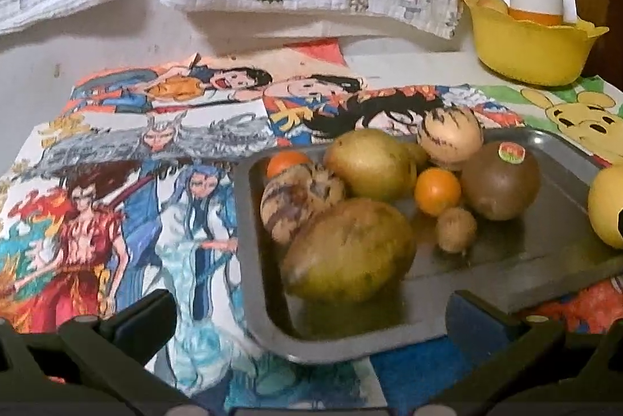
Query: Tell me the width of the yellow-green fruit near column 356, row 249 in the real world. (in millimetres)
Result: 48 mm.
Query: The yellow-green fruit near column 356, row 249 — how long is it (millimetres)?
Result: 70 mm.
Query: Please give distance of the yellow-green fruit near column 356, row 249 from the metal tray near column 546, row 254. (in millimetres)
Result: 145 mm.
